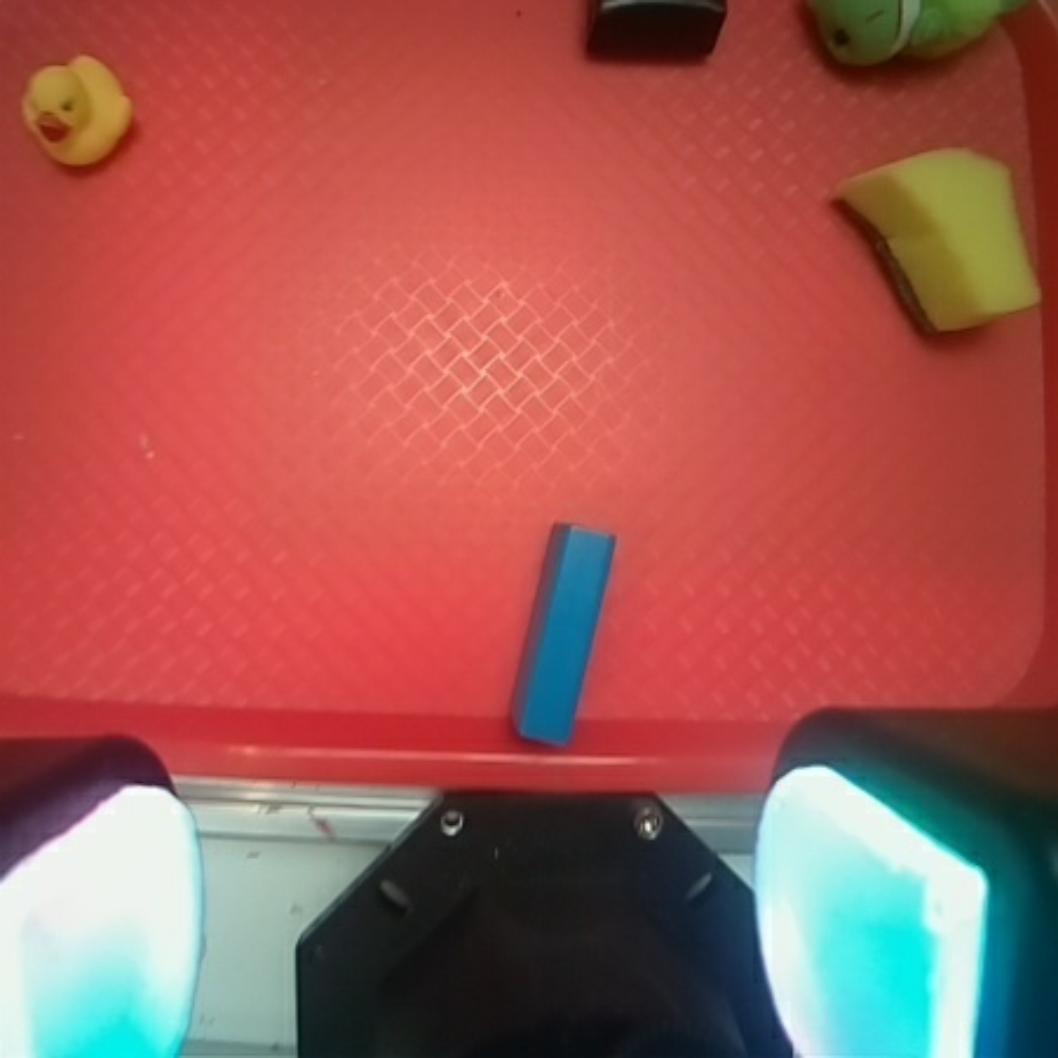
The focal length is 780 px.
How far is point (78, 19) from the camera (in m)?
0.256
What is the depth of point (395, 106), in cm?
25.5
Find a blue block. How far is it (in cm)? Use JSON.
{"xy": [575, 566], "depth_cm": 22.4}
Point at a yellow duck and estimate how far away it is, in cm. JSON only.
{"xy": [76, 106], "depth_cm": 23.6}
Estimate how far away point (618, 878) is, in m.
0.230
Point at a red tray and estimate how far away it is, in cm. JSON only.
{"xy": [226, 418], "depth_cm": 25.0}
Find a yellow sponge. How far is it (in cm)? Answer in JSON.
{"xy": [941, 207], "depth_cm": 22.5}
